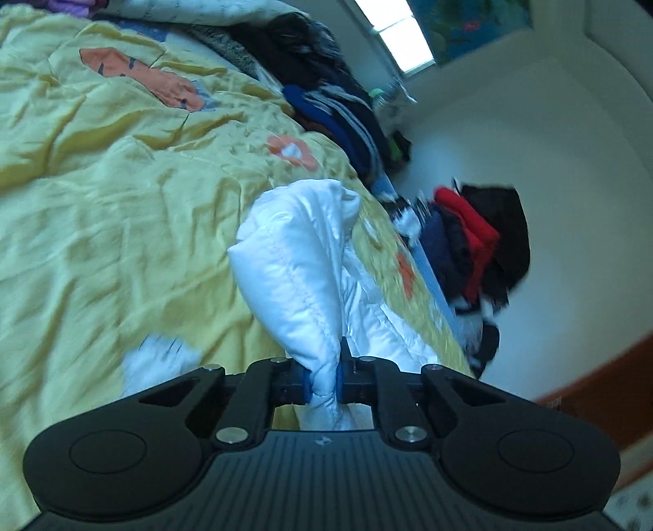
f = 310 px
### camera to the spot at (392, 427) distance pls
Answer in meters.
0.062 meters

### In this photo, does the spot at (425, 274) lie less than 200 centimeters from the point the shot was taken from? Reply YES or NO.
YES

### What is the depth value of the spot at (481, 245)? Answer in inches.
59.5 inches

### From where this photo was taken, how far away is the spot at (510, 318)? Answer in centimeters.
193.5 centimeters

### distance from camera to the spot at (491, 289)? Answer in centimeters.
169.6 centimeters

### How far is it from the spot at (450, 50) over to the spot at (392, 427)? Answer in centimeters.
268.9 centimeters

